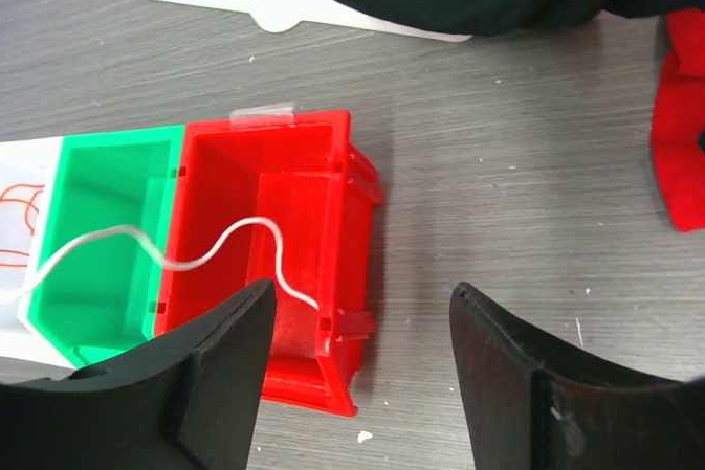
If you read the photo like a line of English text, does the green plastic bin at pixel (94,299) come after or before the middle?
before

Mirror this picture across its horizontal midline: is the white plastic bin at pixel (8,171) now right or left of centre?
left

